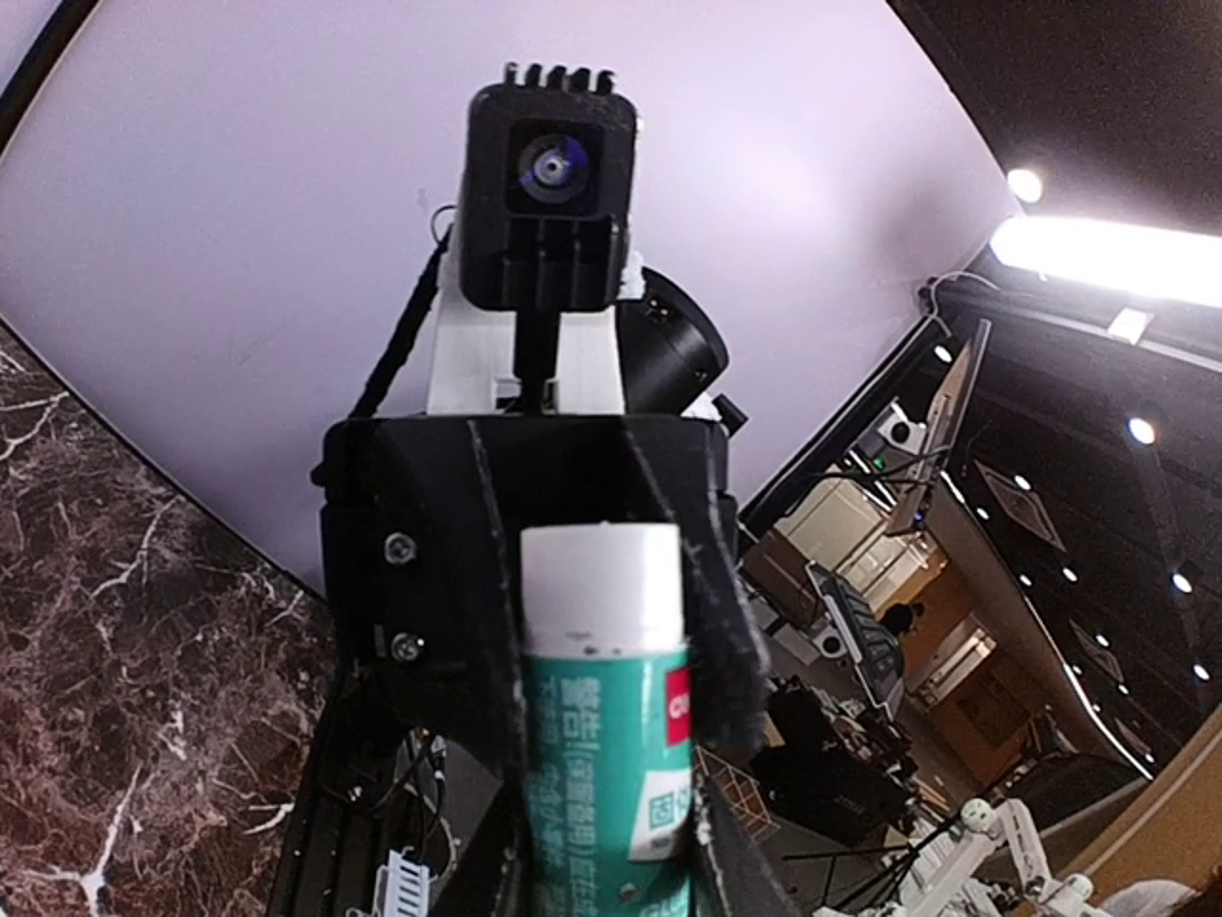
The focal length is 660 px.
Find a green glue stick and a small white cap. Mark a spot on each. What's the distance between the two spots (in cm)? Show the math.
Green glue stick: at (608, 688), depth ≈ 7.5 cm
Small white cap: at (600, 583), depth ≈ 7.8 cm
Offset across the image ≈ 1.3 cm
Depth offset = 7.8 − 7.5 = 0.3 cm
Total distance = √(offset across the image² + depth offset²) = √(1.3² + 0.3²) = 1.3 cm
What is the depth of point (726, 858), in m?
0.068
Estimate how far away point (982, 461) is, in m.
4.822
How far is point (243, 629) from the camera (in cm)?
52.9
